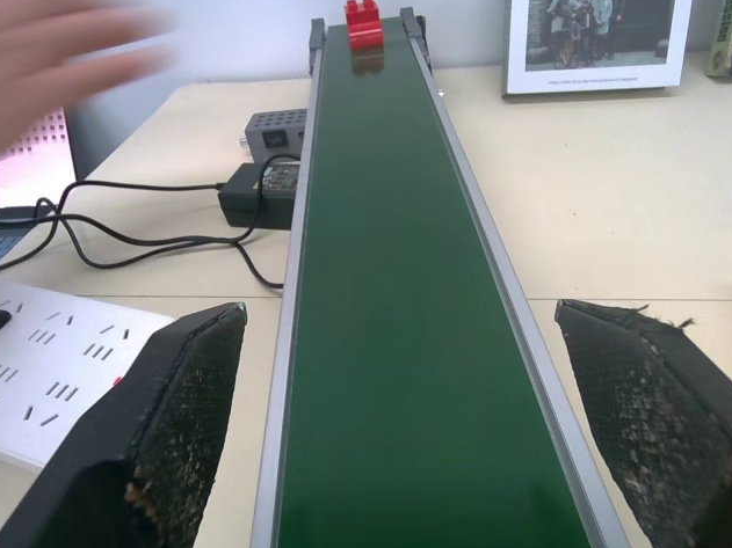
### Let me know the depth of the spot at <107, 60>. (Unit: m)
0.236m

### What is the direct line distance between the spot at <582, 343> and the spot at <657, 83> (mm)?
488mm

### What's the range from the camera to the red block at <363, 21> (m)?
0.458m

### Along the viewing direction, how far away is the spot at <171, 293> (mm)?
318mm

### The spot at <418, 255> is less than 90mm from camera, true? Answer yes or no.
No

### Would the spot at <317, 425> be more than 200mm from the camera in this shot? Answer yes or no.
No

